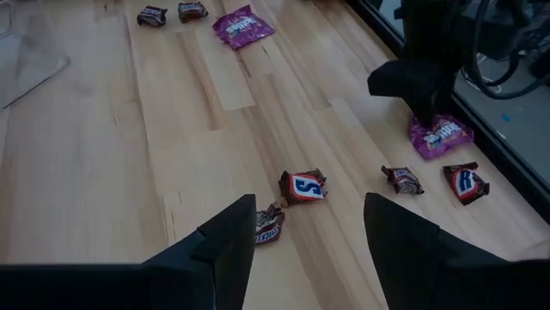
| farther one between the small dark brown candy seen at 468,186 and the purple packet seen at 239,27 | The purple packet |
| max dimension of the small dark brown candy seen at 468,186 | 4.2 cm |
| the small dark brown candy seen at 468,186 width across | 2.9 cm |
